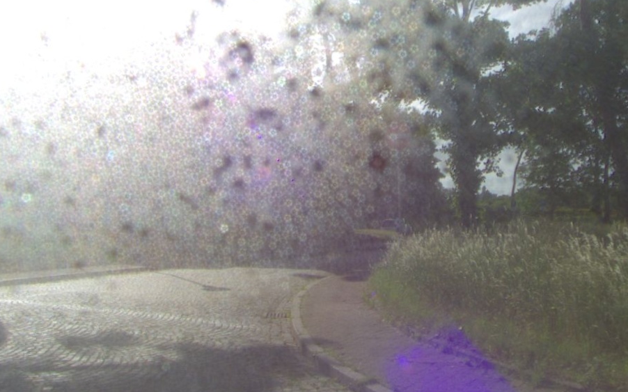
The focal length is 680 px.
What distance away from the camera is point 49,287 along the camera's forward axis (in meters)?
15.4

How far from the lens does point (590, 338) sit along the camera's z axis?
20.4 ft

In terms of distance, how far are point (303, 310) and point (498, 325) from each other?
431 centimetres

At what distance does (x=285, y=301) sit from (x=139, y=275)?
6680 mm

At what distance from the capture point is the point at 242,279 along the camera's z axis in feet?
56.3

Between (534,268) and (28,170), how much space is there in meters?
40.1

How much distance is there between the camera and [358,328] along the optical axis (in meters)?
9.04

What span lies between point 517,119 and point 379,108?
4.63 metres

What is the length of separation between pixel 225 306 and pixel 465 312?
509 cm

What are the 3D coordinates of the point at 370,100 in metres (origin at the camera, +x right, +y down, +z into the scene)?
(1.82, -2.92, 21.90)

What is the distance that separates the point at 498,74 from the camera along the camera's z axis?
16.9 metres

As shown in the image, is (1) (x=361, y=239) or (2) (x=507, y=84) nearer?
(2) (x=507, y=84)

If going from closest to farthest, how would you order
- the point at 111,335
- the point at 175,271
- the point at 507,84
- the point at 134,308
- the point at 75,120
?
1. the point at 111,335
2. the point at 134,308
3. the point at 507,84
4. the point at 175,271
5. the point at 75,120

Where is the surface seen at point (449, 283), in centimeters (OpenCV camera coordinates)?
(182, 112, 910)

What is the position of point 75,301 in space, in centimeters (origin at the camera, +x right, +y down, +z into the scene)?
(-440, 188, 1260)

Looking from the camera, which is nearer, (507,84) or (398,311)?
(398,311)

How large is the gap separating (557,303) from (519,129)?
1557 cm

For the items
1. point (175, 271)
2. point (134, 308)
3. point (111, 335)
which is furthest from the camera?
point (175, 271)

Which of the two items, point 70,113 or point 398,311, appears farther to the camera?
point 70,113

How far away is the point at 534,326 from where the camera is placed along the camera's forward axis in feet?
22.9

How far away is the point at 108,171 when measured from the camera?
39.4 metres

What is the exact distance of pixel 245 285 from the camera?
1588cm

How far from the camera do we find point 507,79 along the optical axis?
16430 millimetres
